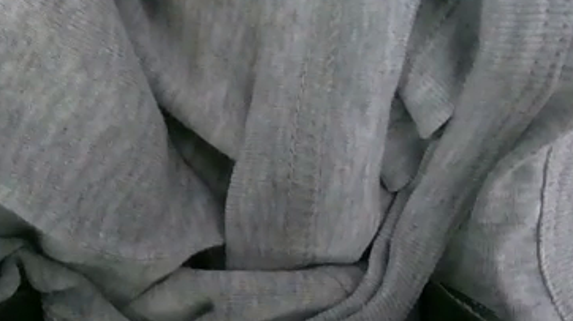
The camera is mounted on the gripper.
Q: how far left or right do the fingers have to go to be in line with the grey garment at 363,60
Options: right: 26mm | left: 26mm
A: right: 26mm
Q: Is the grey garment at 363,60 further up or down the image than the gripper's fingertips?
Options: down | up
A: up
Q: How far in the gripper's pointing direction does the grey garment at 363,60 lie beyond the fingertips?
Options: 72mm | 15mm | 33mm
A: 15mm
